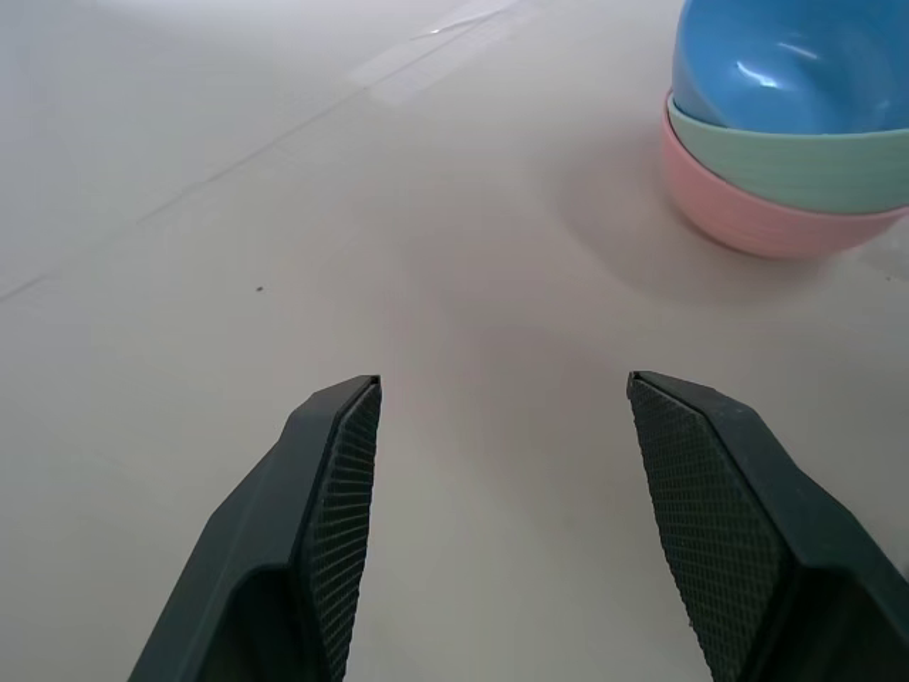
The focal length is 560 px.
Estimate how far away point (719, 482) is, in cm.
6.9
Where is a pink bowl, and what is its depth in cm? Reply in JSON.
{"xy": [743, 220], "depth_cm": 25.2}
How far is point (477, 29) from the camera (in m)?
0.428
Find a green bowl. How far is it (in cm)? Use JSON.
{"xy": [825, 174], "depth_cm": 21.4}
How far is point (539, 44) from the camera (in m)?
0.414
